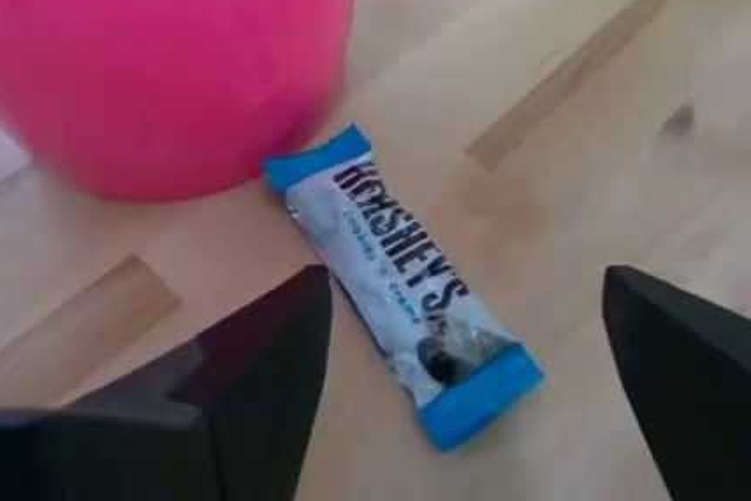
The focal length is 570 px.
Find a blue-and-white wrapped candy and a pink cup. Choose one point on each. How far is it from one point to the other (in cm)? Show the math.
Blue-and-white wrapped candy: pixel (405, 282), depth ~ 15.2 cm
Pink cup: pixel (132, 27), depth ~ 11.1 cm
Difference across the image ~ 7.7 cm
Depth difference = 15.2 - 11.1 = 4.1 cm
Total distance = sqrt(difference across the image**2 + depth difference**2) = sqrt(7.7**2 + 4.1**2) = 8.7 cm
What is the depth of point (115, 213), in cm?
16.8
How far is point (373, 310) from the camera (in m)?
0.149
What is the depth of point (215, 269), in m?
0.160
